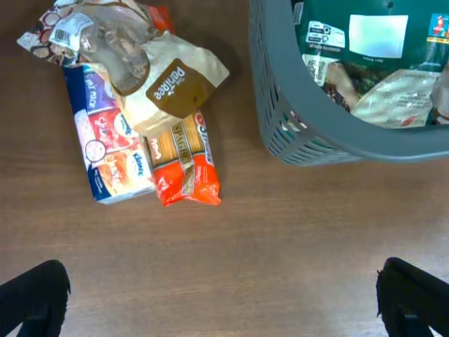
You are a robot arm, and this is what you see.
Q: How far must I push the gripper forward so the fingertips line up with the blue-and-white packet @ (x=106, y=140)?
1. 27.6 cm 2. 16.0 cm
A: 1
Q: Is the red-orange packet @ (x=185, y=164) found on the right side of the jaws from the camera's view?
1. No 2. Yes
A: 1
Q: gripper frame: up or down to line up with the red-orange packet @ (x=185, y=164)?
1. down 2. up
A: 1
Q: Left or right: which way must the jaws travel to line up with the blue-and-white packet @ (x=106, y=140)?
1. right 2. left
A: 2
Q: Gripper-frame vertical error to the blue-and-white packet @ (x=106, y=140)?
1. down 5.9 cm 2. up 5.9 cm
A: 1
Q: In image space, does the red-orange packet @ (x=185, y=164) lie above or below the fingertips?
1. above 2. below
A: 1
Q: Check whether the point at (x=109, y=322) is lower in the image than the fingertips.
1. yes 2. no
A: 1
